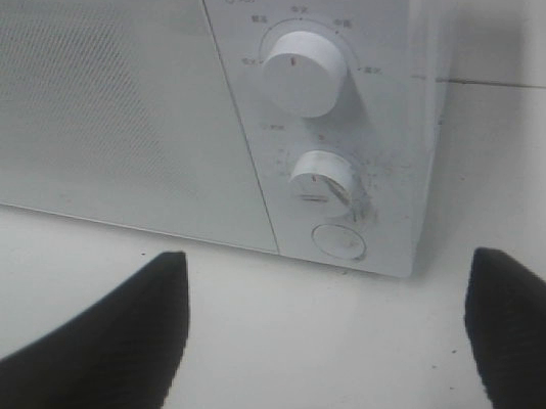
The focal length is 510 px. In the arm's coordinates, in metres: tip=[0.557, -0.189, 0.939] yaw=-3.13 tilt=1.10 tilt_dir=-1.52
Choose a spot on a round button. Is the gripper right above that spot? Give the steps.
Round button: at (337, 240)
Where the gripper would land: below the image
Offset right in the image ≈ -0.003 m
Offset up in the image ≈ 0.123 m
Image right, in the arm's axes = (cos(yaw), sin(yaw)) = (cos(-3.13), sin(-3.13)) = (-1.000, -0.012)
Image up, in the arm's axes = (-sin(yaw), cos(yaw)) = (0.012, -1.000)
Move = offset right · image right + offset up · image up = -0.003 · (-1.000, -0.012) + 0.123 · (0.012, -1.000) = (0.004, -0.123) m
New position = tip + move = (0.557, -0.189) + (0.004, -0.123) = (0.561, -0.312) m
Length of the move = √(0.004² + (-0.123)²) = 0.123 m
Lined up (within 0.02 m)? 0.123 ≥ 0.02, so no
